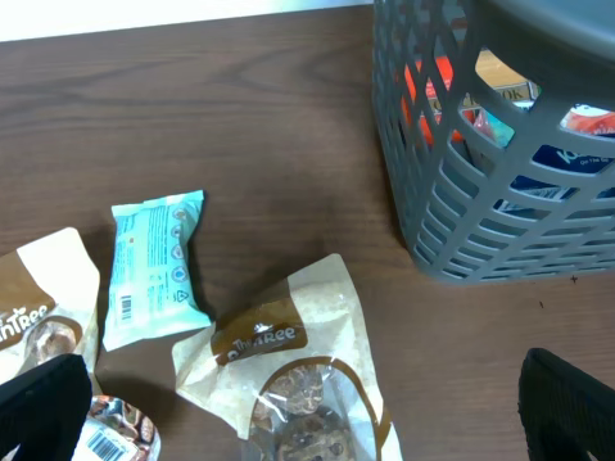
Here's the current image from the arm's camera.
If this photo were turned upside down, which would then appear lower in it: the cookie pouch seen at <295, 373> or the teal bar seen at <155, 262>? -> The teal bar.
Does moving the teal bar seen at <155, 262> a short way to the left in the image take it farther from the cookie pouch seen at <295, 373>? -> Yes.
Which way, left or right, would I slide the gripper in a photo edit to move it away from the teal bar seen at <155, 262>? -> Right.
Viewing this photo on a small screen that starts at the top and scrolls down, which of the cookie pouch seen at <295, 373> or the teal bar seen at <155, 262> comes into view last? -> The cookie pouch.
